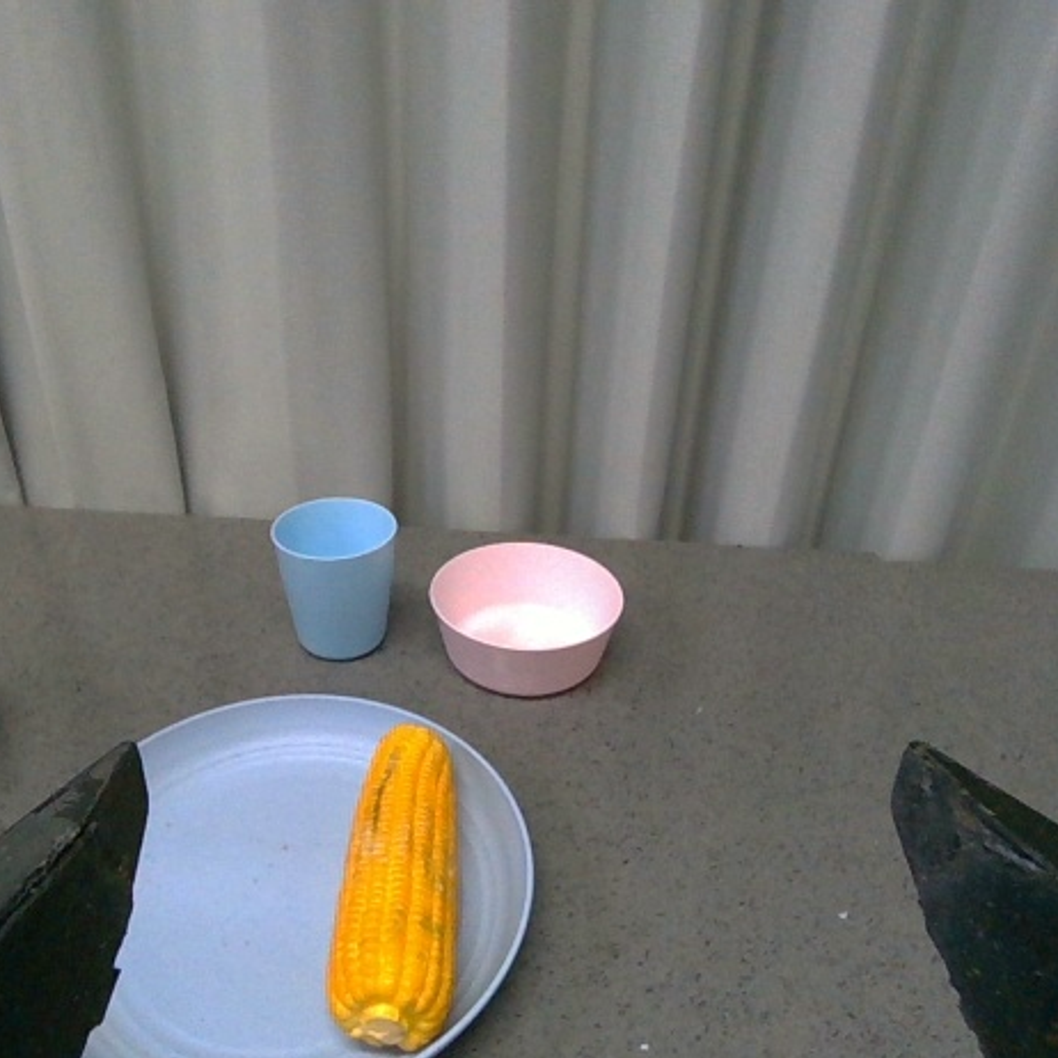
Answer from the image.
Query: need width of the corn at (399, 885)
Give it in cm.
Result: about 4.9 centimetres
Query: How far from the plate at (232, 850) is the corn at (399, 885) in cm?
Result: about 10.8 centimetres
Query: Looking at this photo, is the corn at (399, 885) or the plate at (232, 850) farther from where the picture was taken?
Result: the plate
